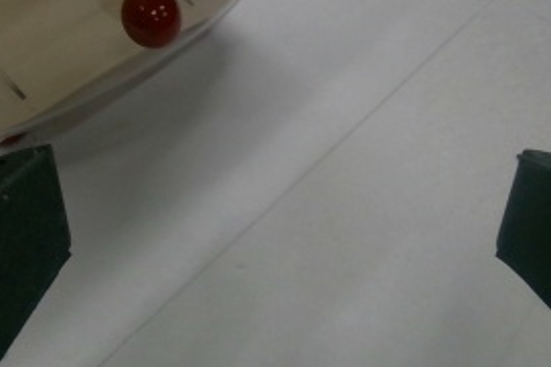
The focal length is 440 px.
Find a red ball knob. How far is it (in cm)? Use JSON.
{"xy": [150, 5], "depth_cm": 12.1}
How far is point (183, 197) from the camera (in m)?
0.161
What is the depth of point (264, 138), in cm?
17.5
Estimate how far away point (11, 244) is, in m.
0.071
